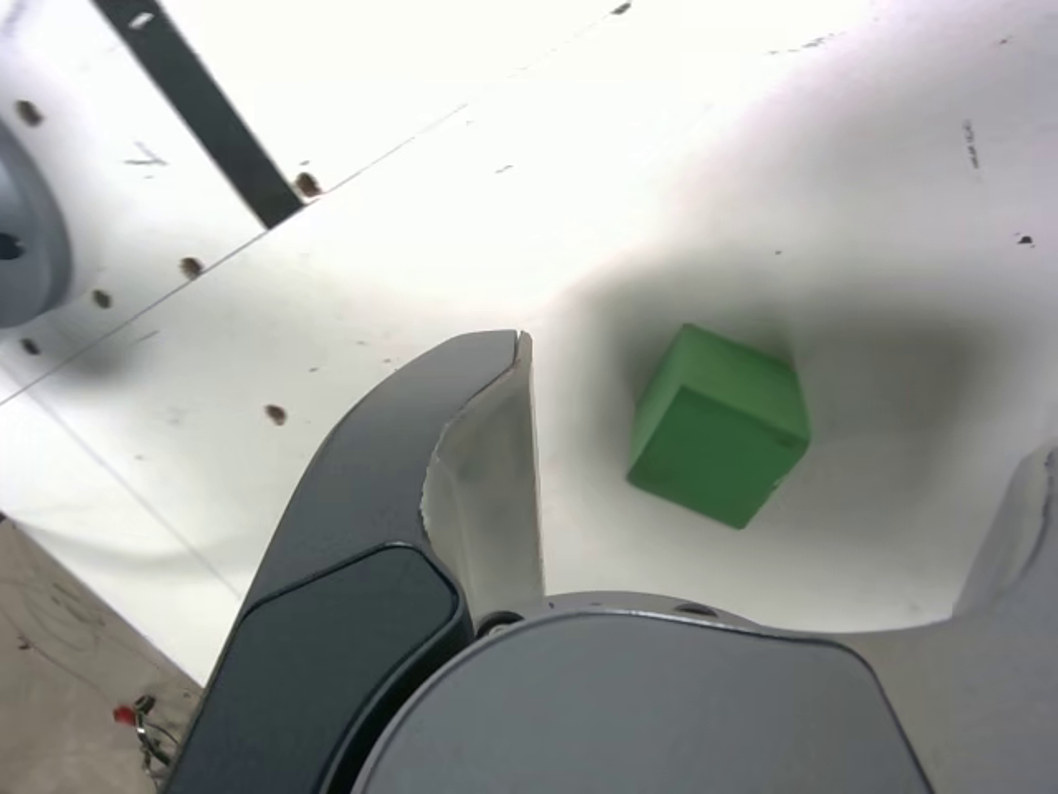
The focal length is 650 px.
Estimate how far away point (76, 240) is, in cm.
24.6
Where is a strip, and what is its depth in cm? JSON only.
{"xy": [199, 108], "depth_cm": 20.5}
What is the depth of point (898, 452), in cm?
21.5
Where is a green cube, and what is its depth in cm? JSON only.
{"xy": [719, 425], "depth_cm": 17.8}
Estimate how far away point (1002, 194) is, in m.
0.17
